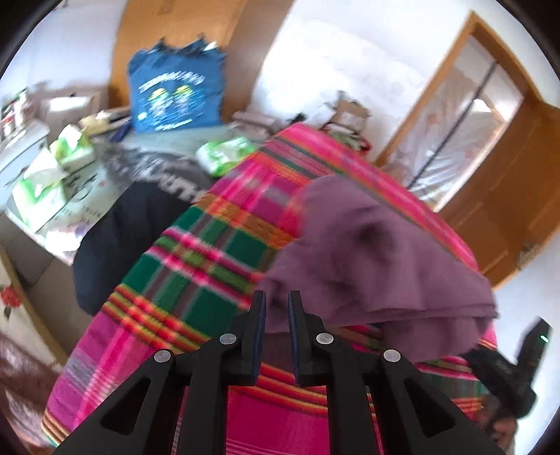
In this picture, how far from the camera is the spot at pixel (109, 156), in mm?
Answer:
Somewhere near 369 mm.
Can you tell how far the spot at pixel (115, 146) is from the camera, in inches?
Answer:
Roughly 15.6 in.
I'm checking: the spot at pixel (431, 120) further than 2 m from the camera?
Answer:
No.
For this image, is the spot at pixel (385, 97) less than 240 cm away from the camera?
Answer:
Yes.
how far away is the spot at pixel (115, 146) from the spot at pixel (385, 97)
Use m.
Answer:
1.379 m
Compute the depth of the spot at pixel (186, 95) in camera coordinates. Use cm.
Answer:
I'd say 44.3 cm.
